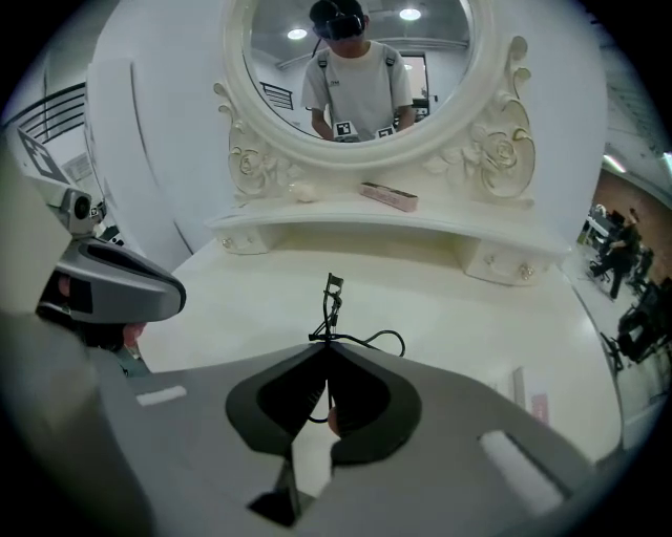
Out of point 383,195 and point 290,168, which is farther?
point 290,168

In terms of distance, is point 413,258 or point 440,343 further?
point 413,258

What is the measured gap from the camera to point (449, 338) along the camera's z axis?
0.485ft

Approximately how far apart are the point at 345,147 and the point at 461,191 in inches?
8.79

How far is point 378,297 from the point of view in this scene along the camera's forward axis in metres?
0.212

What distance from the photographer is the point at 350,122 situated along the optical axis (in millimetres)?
239

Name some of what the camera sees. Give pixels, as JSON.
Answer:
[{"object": "eyelash curler", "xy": [331, 305]}]

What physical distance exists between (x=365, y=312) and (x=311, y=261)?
14.7 cm

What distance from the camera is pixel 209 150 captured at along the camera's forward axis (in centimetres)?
35.8

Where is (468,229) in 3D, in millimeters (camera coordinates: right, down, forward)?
(172, -45, 161)

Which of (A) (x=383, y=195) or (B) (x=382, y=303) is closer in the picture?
(B) (x=382, y=303)

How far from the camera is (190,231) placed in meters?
0.674

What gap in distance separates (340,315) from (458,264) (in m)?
0.222

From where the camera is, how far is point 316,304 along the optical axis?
0.215 metres

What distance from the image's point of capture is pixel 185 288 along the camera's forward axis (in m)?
0.278

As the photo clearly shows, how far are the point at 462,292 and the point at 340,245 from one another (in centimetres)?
23.2

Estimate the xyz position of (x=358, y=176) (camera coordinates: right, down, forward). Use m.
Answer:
(0.050, -0.169, 0.277)

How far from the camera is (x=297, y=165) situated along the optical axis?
29.6cm
